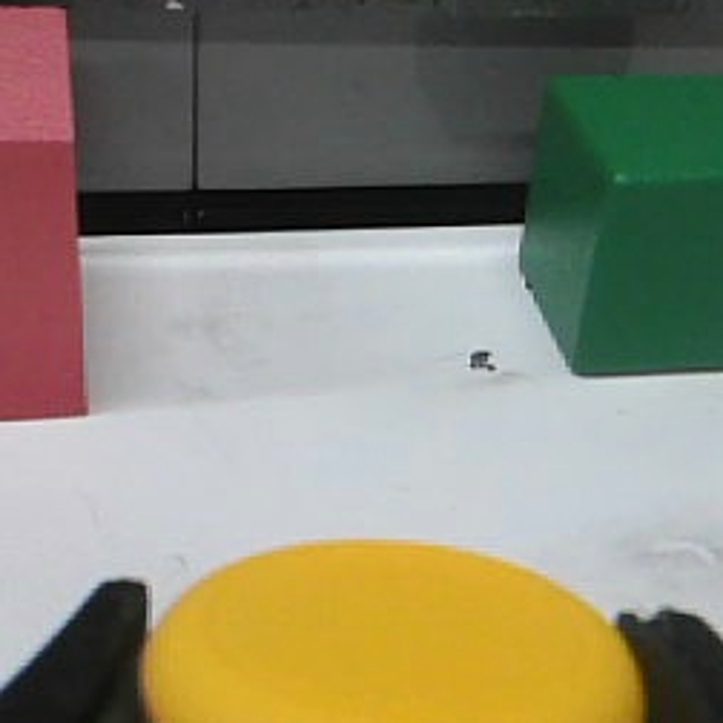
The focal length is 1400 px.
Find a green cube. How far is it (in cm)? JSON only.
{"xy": [681, 196], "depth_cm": 28.3}
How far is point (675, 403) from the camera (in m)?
0.301
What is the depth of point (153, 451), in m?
0.271
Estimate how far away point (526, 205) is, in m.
0.360
